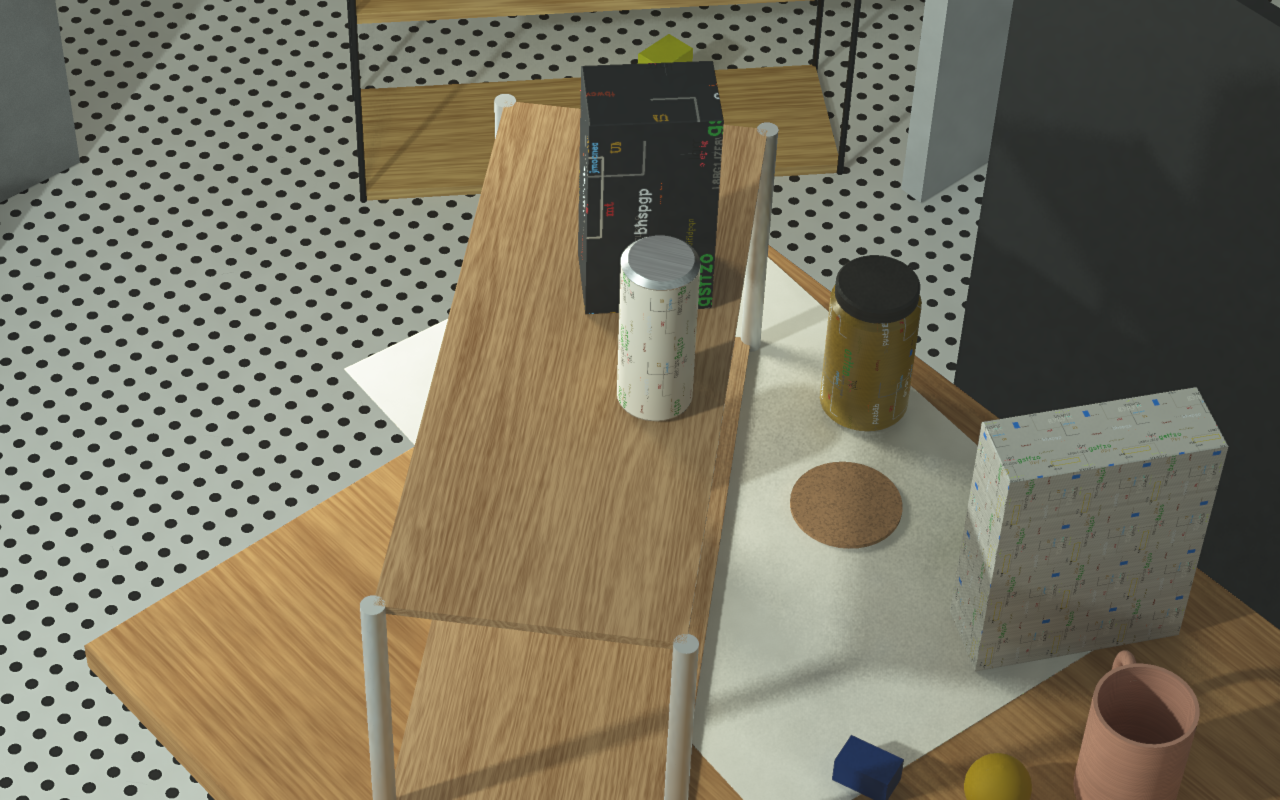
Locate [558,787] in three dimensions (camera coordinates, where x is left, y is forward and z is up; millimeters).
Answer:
(58, 2004, -278)

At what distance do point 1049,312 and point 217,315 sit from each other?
1333 millimetres

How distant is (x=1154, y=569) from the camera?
6.759 feet

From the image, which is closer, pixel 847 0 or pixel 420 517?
pixel 420 517

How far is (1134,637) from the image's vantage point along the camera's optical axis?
2116 millimetres

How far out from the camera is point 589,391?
6.438ft

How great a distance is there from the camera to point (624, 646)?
2.096 metres

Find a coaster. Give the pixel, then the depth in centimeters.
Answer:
[846, 505], 220.6 centimeters

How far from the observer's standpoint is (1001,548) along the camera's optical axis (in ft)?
6.552

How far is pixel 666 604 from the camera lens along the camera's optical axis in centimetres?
182.9

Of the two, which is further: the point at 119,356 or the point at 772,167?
the point at 119,356

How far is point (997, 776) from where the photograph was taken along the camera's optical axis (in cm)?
197.4

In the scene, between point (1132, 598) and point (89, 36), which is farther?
point (89, 36)

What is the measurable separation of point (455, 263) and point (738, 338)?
1.432 m

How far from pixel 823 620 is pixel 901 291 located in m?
0.267

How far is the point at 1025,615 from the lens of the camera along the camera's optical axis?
2062mm

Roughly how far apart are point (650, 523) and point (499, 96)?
458 millimetres

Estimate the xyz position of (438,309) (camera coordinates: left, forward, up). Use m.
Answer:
(0.264, 3.654, 0.118)

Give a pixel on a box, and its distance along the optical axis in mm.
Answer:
(1085, 527), 2004 mm
